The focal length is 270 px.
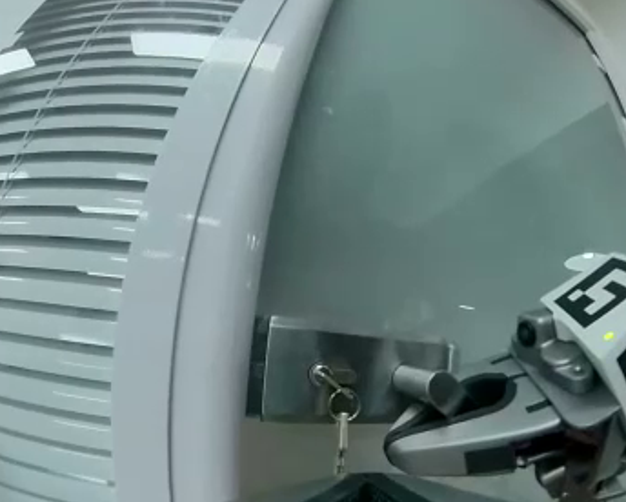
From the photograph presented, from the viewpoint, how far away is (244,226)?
171mm

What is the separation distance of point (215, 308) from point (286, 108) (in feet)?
0.509

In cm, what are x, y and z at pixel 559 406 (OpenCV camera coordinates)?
(11.0, 6.2, 7.8)

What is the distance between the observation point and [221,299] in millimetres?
153

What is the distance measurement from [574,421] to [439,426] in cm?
6.8

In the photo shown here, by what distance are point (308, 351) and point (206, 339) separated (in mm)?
70

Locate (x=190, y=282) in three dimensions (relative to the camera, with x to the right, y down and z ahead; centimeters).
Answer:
(-6.9, 1.5, 15.2)

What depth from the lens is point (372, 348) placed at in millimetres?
186

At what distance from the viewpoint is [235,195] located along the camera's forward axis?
0.173 metres

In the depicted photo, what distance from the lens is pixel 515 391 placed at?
0.103 m

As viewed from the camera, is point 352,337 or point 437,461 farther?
point 352,337

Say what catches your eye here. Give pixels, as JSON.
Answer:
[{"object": "key", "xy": [333, 408]}, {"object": "steel lock plate", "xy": [295, 364]}]

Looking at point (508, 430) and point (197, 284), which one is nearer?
point (508, 430)

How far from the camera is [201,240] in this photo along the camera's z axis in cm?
16.1

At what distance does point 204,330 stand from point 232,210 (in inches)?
2.81

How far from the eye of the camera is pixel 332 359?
0.180 metres

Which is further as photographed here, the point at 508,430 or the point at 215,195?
the point at 215,195

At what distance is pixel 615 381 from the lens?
65 millimetres
